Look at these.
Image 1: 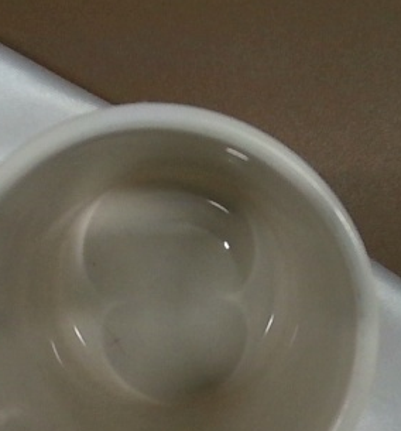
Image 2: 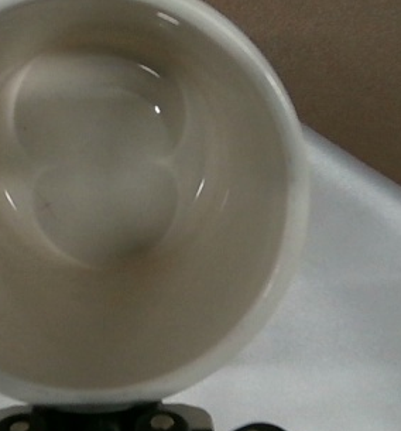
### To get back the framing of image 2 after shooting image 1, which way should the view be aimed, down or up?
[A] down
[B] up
A

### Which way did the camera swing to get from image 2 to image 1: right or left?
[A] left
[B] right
A

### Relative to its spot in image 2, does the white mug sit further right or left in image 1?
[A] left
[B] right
B

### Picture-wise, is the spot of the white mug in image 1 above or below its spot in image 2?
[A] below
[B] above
A

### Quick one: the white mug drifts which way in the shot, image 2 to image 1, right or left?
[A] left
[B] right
B

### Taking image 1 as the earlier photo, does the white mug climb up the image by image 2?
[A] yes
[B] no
A

